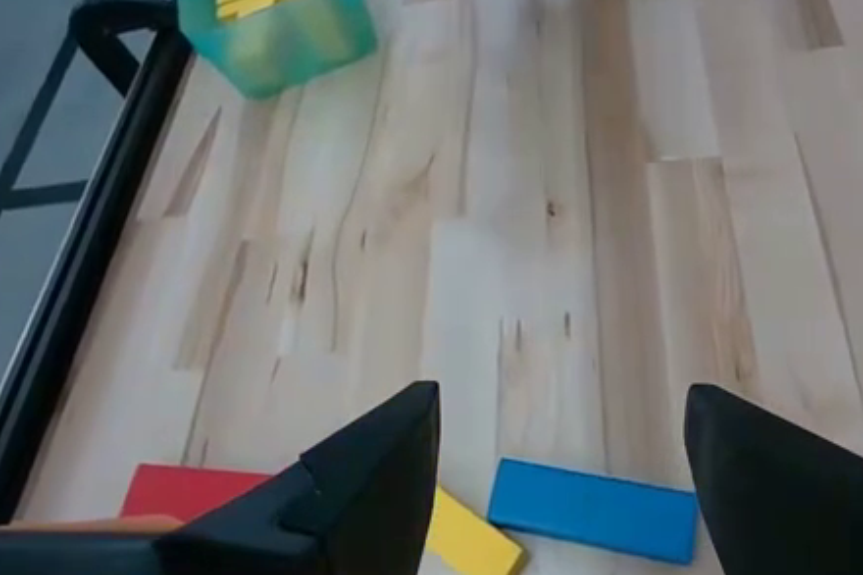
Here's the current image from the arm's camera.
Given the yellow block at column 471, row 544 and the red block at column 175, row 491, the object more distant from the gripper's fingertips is the red block.
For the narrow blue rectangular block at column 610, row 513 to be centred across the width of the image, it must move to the left.
